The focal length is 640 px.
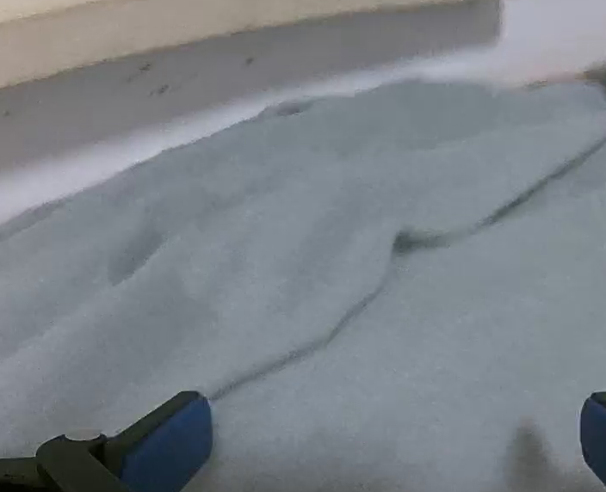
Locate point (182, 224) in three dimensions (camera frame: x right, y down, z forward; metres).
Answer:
(-0.051, -0.009, 0.270)

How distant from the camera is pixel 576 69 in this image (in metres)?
0.534

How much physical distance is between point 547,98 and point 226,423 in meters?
0.325

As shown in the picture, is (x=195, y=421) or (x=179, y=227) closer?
(x=195, y=421)

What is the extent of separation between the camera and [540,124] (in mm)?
356

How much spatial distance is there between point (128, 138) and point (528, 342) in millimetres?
211

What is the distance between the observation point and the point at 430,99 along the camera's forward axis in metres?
0.375

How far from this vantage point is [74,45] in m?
0.236

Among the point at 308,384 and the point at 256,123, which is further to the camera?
the point at 256,123

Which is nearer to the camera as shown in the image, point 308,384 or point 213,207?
point 308,384

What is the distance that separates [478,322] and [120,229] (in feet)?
0.491

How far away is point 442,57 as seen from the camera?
424 mm

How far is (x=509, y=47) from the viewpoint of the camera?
46.6cm

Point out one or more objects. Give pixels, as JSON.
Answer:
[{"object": "window sill", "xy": [106, 19]}]

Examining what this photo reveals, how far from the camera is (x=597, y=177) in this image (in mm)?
325

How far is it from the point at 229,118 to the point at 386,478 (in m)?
0.227

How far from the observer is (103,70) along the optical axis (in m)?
0.291

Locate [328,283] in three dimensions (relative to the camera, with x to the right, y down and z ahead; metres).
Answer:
(0.010, 0.014, 0.247)
